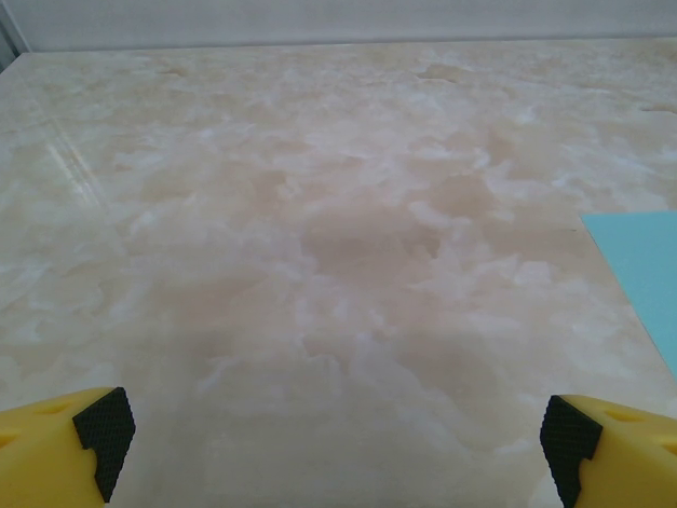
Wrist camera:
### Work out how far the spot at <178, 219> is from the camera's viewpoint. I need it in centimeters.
23.4 cm from the camera.

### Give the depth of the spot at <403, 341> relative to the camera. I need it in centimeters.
The camera is 18.3 cm from the spot at <403, 341>.

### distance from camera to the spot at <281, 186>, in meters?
Roughly 0.251 m.

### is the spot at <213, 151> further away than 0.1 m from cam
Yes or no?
yes

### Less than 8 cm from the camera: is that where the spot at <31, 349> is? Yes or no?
no

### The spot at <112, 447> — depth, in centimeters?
Depth: 8.8 cm.

